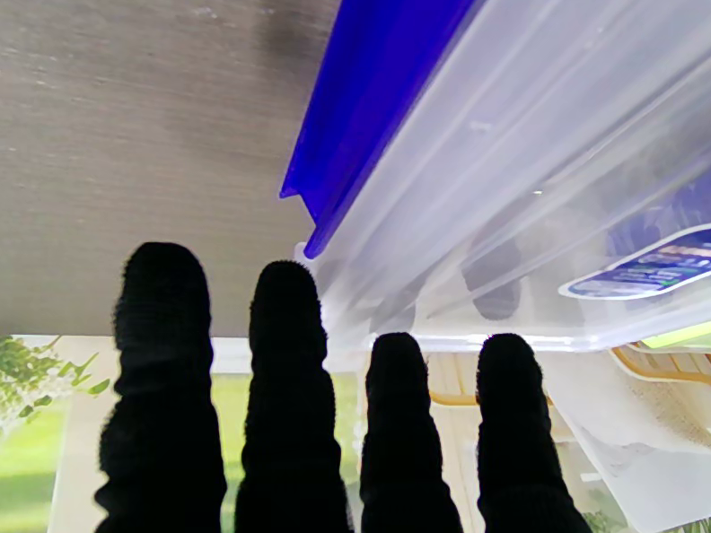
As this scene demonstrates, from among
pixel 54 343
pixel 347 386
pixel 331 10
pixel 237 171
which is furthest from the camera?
pixel 347 386

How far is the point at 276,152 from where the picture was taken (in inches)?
7.46

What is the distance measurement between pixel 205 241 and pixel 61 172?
7.9 cm

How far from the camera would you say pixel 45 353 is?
15.58 inches

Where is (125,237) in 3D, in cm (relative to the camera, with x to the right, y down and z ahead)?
(-11.4, -1.4, 24.7)

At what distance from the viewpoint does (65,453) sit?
0.38 metres

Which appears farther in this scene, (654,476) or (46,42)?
(654,476)

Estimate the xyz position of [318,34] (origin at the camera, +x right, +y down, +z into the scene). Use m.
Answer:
(-0.010, -0.065, 0.138)

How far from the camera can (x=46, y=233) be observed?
239mm

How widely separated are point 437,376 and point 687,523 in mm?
303

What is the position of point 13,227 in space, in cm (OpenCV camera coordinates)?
(-15.9, -1.8, 23.2)

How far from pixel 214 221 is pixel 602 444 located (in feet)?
1.61

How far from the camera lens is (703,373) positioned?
0.61m

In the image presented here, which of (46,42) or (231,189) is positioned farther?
(231,189)

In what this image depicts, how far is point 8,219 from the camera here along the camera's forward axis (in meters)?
0.22

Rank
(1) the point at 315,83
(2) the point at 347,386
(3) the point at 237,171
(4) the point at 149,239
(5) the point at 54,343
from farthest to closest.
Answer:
(2) the point at 347,386, (5) the point at 54,343, (4) the point at 149,239, (3) the point at 237,171, (1) the point at 315,83

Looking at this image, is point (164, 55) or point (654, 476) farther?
point (654, 476)

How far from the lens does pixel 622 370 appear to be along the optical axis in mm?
580

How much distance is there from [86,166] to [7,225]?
2.86 inches

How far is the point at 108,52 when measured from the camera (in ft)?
0.46

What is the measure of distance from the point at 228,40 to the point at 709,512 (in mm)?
643

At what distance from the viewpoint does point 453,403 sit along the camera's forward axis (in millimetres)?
501
